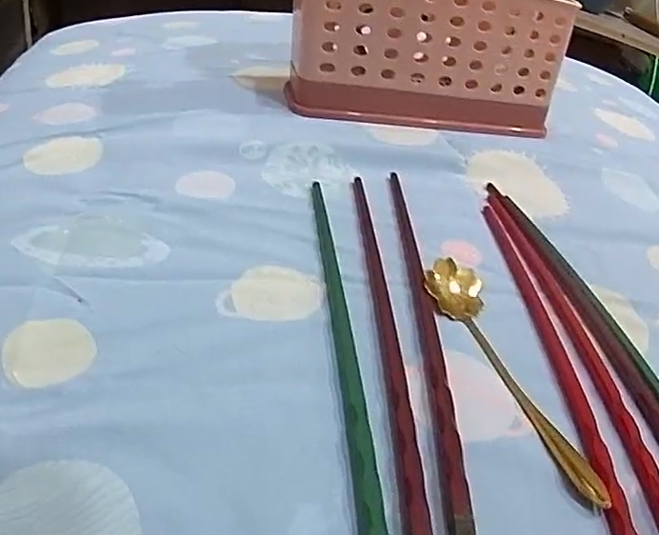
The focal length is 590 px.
Find how much deeper the spot at x=319, y=48 is than the spot at x=191, y=221 in this image.
1. 4.8 cm
2. 8.6 cm
2.
Identify the one closer to the camera: the spot at x=52, y=128 or the spot at x=97, y=279.
1. the spot at x=52, y=128
2. the spot at x=97, y=279
2.
Along the viewing direction, how far away is the spot at x=273, y=331?
1. 21.1 cm
2. 43.0 cm
1.
